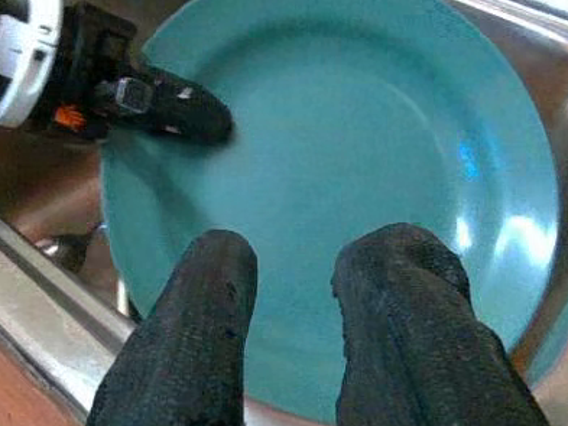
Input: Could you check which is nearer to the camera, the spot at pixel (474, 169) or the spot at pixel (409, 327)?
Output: The spot at pixel (409, 327) is nearer.
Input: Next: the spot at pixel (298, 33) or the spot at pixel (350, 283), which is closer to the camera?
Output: The closer one is the spot at pixel (350, 283).
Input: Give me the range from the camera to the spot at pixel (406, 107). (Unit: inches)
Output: 12.5 in or so.
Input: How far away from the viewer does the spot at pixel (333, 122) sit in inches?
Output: Looks like 12.2 in.
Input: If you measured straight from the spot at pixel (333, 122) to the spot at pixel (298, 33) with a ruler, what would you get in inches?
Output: It's about 2.0 in.
